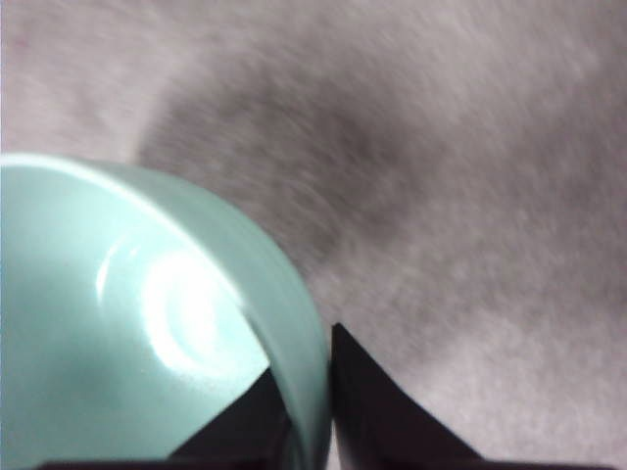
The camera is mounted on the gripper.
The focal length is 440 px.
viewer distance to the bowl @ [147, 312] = 14 centimetres
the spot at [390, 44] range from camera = 12 centimetres
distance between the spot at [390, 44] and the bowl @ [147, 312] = 11 centimetres
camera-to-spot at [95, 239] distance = 13 centimetres
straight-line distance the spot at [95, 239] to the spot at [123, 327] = 3 centimetres
